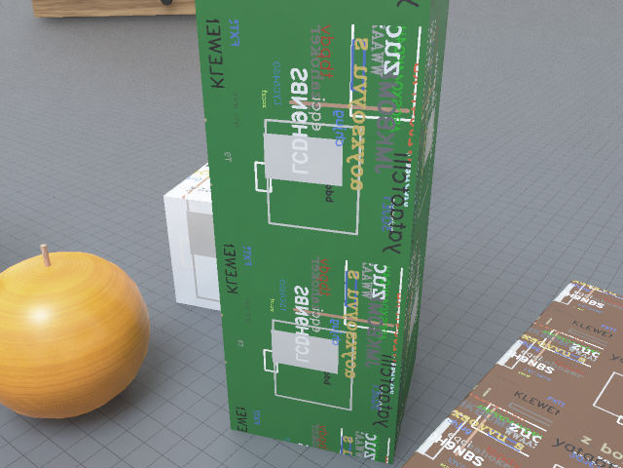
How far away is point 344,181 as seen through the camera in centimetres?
20.9

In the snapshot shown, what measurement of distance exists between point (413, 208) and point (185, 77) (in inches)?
31.07

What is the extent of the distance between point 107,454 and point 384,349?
13.3 centimetres

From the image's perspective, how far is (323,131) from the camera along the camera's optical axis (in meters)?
0.203

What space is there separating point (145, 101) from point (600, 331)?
2.232 feet

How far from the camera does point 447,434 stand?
20.0cm

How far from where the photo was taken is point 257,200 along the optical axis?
0.729 feet

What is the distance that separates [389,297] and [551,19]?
58.27 inches

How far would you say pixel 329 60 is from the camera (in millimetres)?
192

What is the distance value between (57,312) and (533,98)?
0.718m

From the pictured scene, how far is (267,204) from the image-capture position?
222mm

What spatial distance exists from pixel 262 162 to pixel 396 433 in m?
0.131

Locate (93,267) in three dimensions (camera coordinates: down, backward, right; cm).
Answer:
(1.5, -27.6, -9.9)

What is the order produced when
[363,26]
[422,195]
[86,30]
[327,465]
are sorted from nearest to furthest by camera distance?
[363,26] → [422,195] → [327,465] → [86,30]

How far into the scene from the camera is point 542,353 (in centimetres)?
23.7

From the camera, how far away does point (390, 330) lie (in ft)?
0.758

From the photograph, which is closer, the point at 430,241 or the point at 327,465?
the point at 327,465

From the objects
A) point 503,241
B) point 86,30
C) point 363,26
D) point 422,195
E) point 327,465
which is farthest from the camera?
point 86,30

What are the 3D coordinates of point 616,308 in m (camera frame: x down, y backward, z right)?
(0.032, -0.265, 0.133)

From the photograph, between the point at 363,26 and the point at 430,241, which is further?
the point at 430,241

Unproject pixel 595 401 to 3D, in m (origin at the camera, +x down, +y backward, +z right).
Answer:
(0.059, -0.213, 0.100)

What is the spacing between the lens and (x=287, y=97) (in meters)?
0.202

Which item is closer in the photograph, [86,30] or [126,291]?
[126,291]
